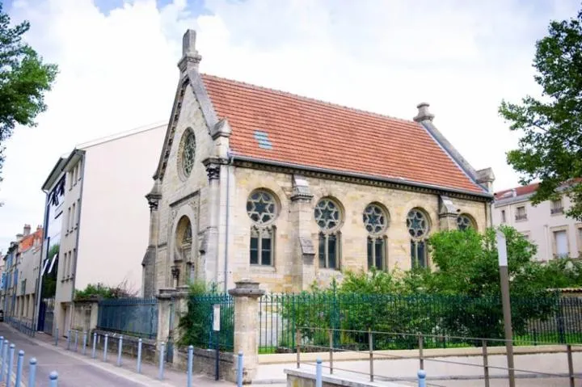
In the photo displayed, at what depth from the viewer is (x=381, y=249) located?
24.2 m

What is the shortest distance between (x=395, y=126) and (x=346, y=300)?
1650 centimetres

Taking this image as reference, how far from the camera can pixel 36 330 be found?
1559 inches

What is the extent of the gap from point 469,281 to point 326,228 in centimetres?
672

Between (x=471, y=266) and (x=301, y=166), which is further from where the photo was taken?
(x=301, y=166)

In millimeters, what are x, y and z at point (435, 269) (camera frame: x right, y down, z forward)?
(6262, 3298, 25125)

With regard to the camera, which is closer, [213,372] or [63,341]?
[213,372]

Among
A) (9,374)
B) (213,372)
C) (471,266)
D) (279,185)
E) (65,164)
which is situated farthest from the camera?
(65,164)

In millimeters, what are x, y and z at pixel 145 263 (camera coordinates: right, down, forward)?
(-6423, 3113, 25625)

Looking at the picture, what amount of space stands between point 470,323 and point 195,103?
13626 millimetres

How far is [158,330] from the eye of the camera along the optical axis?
57.4 feet

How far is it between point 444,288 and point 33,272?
4124 cm

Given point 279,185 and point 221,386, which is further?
point 279,185

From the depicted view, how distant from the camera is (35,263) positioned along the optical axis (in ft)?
158

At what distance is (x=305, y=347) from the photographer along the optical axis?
14.2 m

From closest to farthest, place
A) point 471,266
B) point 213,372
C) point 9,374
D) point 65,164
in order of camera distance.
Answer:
point 9,374
point 213,372
point 471,266
point 65,164

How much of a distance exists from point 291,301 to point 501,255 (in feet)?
23.3

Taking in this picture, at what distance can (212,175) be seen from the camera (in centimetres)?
2038

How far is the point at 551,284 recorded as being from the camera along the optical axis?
18719 millimetres

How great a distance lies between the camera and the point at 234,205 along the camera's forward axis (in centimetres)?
2055

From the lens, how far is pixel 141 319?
20172 mm

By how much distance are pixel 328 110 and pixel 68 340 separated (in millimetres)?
15664

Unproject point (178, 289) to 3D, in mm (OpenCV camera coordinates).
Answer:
(-3251, 2773, 16688)
